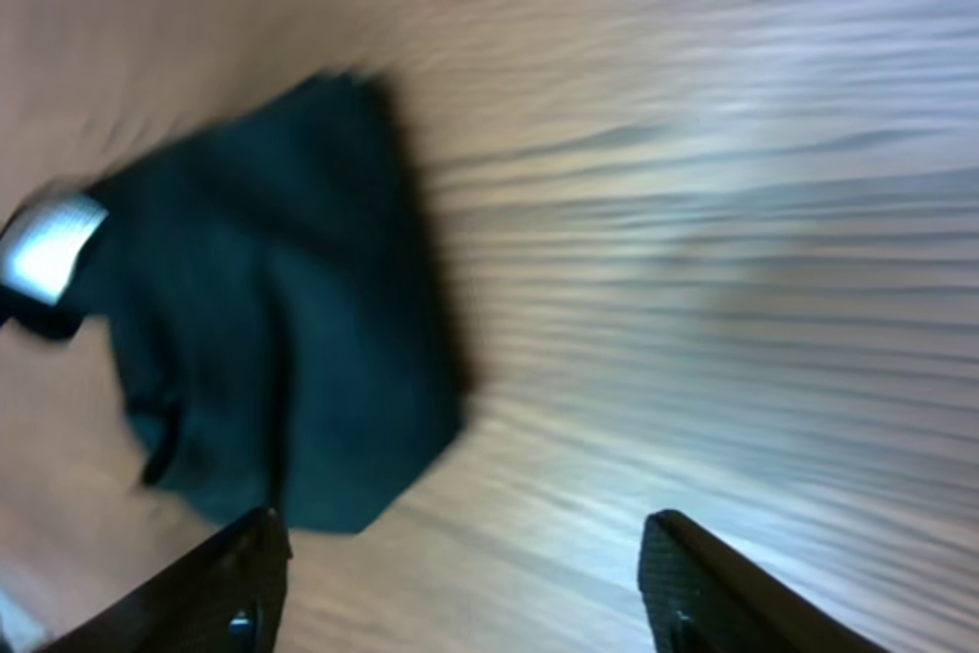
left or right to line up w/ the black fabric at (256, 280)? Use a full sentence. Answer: To grasp the black fabric at (256, 280), the jaws have to slide left.
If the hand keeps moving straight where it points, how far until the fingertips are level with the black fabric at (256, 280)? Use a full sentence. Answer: The approach depth from the fingertips to the black fabric at (256, 280) is about 15.7 centimeters.
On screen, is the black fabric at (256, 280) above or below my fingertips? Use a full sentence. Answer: The black fabric at (256, 280) appears above the fingertips in the camera image.
